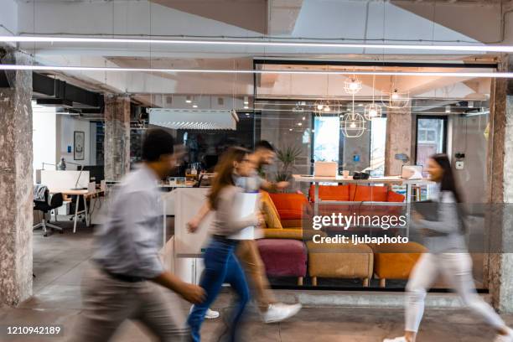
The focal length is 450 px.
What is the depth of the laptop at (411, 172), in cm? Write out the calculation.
Edges: (401, 172), (422, 172)
True span ≈ 34.1 cm
Span in the image = 422 - 401 = 21 px
Depth = focal length × true span / span in the image = 450 × 34.1 / 21 = 730.7 cm
